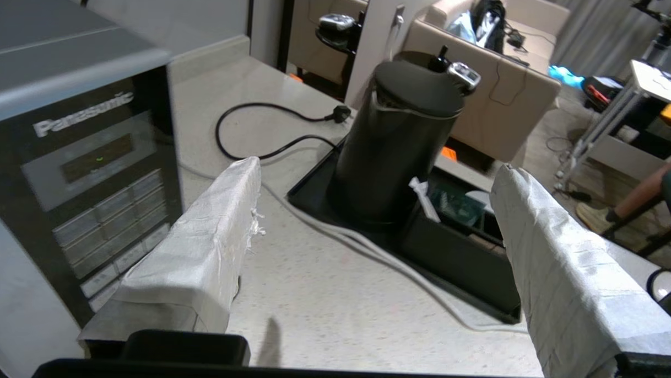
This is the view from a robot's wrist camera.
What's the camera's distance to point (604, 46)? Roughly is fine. ~290 centimeters.
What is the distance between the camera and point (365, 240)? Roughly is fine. ~48 centimeters.
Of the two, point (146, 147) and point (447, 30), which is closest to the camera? Point (146, 147).
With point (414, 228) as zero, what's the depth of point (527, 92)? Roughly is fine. ~120 centimeters.
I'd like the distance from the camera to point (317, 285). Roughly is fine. ~43 centimeters.
